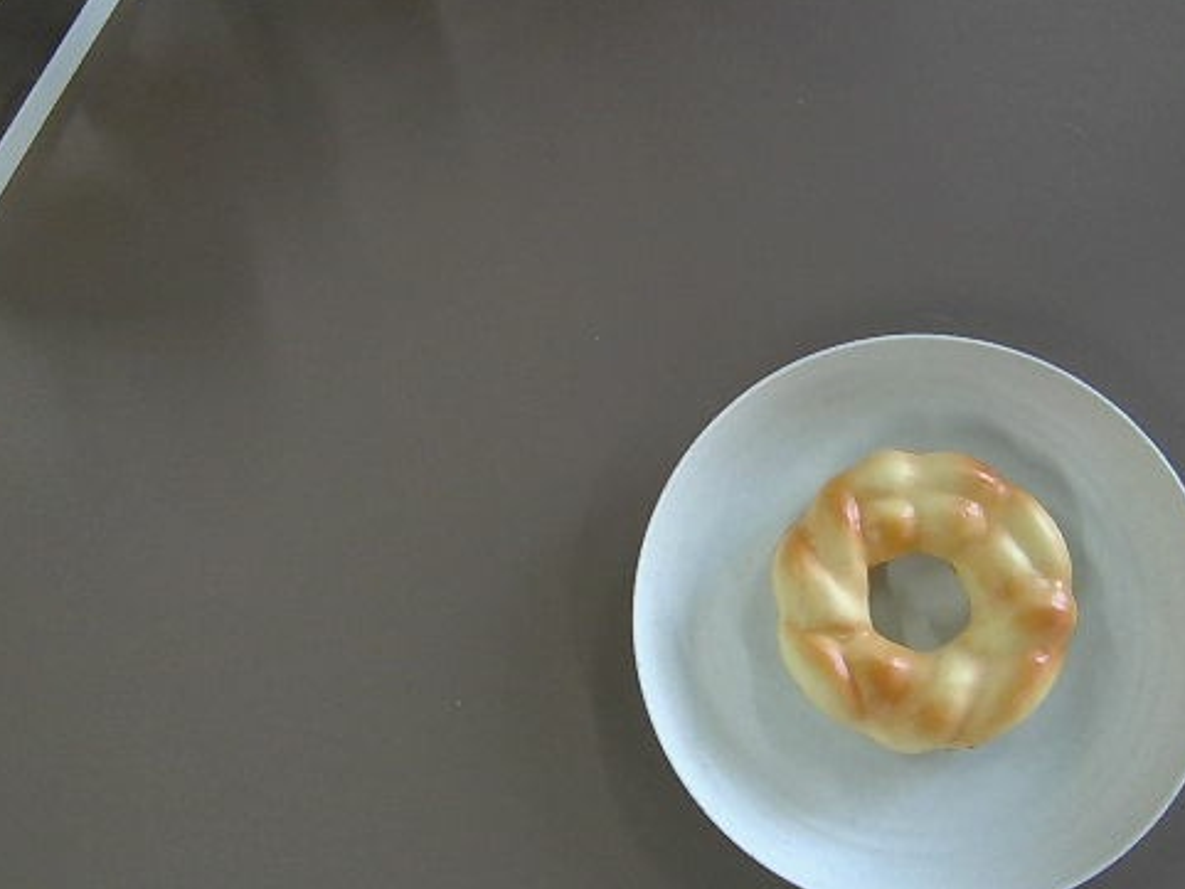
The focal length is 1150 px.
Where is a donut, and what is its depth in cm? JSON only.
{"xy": [939, 506], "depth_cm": 40.1}
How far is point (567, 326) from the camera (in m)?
0.448
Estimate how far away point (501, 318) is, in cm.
45.0
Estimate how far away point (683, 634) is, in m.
0.422
